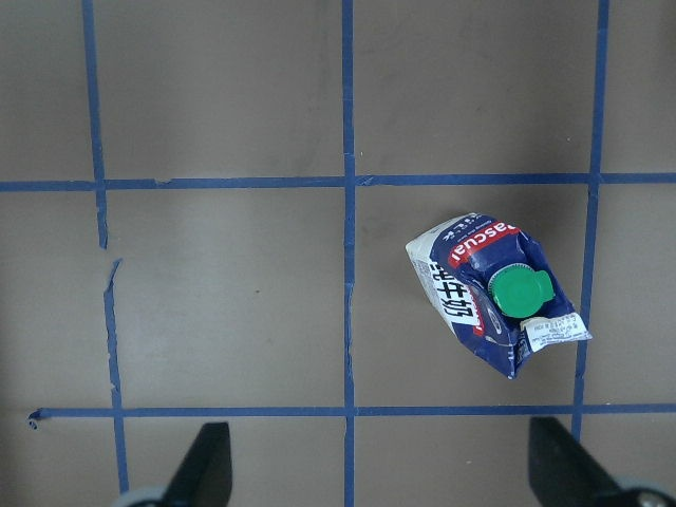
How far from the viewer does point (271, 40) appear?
0.453 m

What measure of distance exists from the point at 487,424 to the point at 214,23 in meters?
0.478

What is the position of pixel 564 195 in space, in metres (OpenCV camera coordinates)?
(0.218, -0.057, 0.474)

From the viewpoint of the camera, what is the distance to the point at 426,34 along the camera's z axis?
1.482ft

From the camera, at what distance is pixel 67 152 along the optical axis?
471mm

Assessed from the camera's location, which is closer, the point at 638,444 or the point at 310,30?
the point at 310,30

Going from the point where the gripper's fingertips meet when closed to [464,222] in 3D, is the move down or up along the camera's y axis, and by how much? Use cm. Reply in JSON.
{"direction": "up", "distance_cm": 8.1}

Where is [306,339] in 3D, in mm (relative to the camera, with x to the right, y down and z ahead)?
(-33, 86, 499)

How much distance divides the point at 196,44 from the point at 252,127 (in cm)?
9.0

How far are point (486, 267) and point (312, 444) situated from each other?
0.307 metres

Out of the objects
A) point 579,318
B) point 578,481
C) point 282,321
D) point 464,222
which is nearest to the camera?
point 578,481

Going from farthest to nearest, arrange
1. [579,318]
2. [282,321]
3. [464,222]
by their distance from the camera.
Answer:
[282,321] → [464,222] → [579,318]

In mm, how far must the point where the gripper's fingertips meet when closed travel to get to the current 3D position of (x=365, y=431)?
377

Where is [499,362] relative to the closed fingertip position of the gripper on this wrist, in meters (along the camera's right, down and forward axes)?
(0.089, 0.011, 0.151)

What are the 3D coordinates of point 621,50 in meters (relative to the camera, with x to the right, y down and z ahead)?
(0.262, -0.190, 0.453)

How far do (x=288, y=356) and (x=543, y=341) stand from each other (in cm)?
27.8

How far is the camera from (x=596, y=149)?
467 millimetres

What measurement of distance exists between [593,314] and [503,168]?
0.572ft

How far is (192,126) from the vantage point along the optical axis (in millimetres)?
466

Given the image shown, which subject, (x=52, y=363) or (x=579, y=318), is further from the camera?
(x=52, y=363)

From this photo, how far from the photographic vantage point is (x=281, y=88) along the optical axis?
46.0 centimetres

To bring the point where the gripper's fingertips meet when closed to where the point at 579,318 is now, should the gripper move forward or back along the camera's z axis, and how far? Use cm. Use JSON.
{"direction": "forward", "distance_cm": 12.7}

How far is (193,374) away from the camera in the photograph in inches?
19.94

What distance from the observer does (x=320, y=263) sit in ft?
1.597

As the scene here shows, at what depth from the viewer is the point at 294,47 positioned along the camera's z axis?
45.4 cm

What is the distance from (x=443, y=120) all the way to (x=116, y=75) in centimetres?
31.0

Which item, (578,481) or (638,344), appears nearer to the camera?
(578,481)
